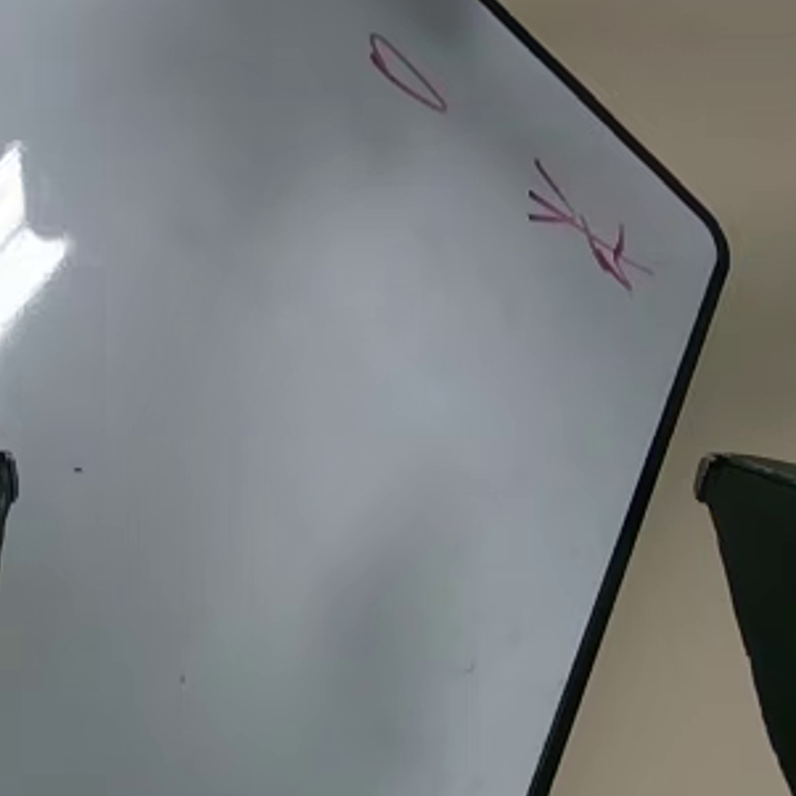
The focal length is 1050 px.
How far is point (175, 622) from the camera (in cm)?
15.2
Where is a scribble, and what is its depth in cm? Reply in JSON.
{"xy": [384, 48], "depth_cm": 21.1}
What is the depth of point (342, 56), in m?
0.20
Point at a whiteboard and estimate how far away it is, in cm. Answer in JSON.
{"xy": [183, 202], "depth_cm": 17.7}
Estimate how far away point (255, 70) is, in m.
0.19
